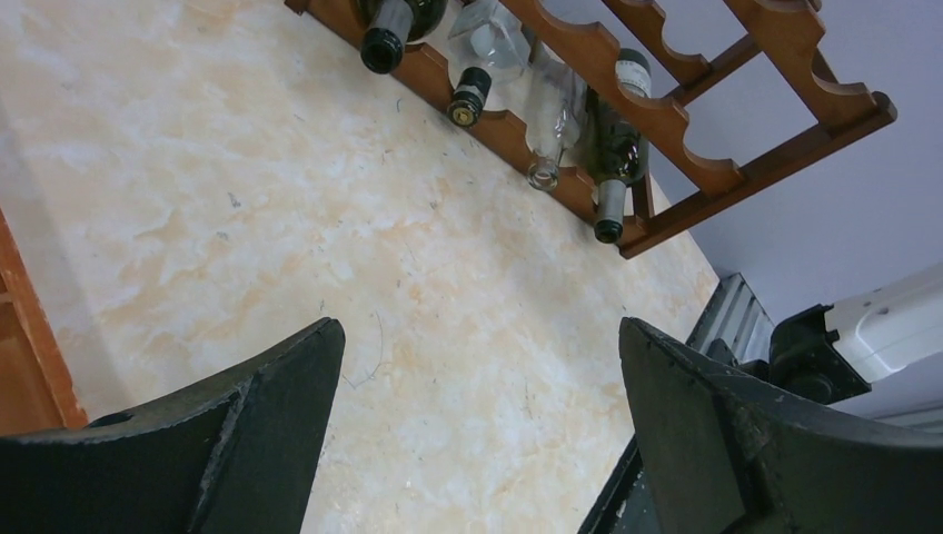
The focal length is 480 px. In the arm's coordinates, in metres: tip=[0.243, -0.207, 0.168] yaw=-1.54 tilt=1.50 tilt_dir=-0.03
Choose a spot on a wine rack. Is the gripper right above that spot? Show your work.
Wine rack: at (853, 111)
Going straight down, the gripper lands at: (308, 442)
Gap right in the picture ≈ 0.310 m
Gap up in the picture ≈ 0.253 m
Picture right, in the arm's axes = (cos(yaw), sin(yaw)) = (cos(-1.54), sin(-1.54)) = (0.031, -1.000)
Picture up, in the arm's axes = (-sin(yaw), cos(yaw)) = (1.000, 0.031)
Move = gap right · picture right + gap up · picture up = 0.310 · (0.031, -1.000) + 0.253 · (1.000, 0.031) = (0.263, -0.302) m
New position = tip + move = (0.243, -0.207) + (0.263, -0.302) = (0.506, -0.509) m
Length of the move = √(0.263² + (-0.302)²) = 0.400 m
Lined up (within 0.02 m)? 0.400 ≥ 0.02, so no
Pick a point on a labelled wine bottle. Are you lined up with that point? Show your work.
Labelled wine bottle: at (555, 111)
Going straight down, the gripper lands at: (308, 442)
Gap right in the picture ≈ 0.159 m
Gap up in the picture ≈ 0.330 m
Picture right, in the arm's axes = (cos(yaw), sin(yaw)) = (cos(-1.54), sin(-1.54)) = (0.031, -1.000)
Picture up, in the arm's axes = (-sin(yaw), cos(yaw)) = (1.000, 0.031)
Move = gap right · picture right + gap up · picture up = 0.159 · (0.031, -1.000) + 0.330 · (1.000, 0.031) = (0.335, -0.149) m
New position = tip + move = (0.243, -0.207) + (0.335, -0.149) = (0.578, -0.356) m
Length of the move = √(0.335² + (-0.149)²) = 0.367 m
Lined up (within 0.02 m)? 0.367 ≥ 0.02, so no
